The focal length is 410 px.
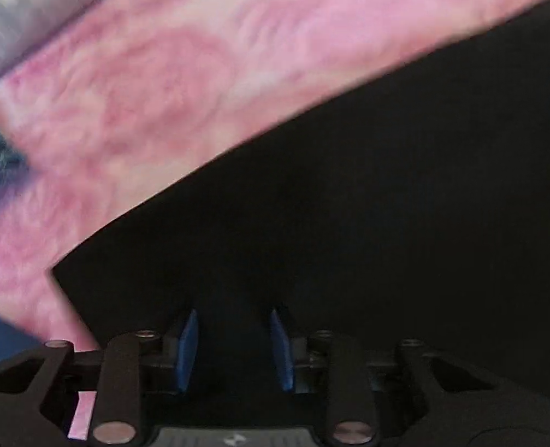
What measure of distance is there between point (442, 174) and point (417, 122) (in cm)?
3.0

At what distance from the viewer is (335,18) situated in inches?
9.78

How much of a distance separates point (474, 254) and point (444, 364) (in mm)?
106

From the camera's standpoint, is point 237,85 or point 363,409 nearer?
point 363,409

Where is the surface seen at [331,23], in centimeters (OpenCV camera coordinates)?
(4.0, -13.3, 24.7)

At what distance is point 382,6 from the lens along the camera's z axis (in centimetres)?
24.6

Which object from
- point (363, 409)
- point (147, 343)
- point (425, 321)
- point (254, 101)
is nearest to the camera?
point (363, 409)

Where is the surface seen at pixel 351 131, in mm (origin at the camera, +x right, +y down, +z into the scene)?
(39, -46, 198)

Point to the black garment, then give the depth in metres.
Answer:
(406, 195), 0.188 metres

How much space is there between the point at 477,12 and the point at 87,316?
304 millimetres

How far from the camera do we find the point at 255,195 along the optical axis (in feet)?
0.624

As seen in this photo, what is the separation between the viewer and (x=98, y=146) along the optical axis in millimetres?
243

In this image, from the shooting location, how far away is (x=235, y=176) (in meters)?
0.194

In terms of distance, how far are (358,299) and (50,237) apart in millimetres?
178

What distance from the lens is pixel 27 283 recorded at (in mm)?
207

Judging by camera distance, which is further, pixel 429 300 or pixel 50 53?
pixel 50 53

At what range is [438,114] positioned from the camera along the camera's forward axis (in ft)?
0.666

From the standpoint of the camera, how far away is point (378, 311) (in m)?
0.170
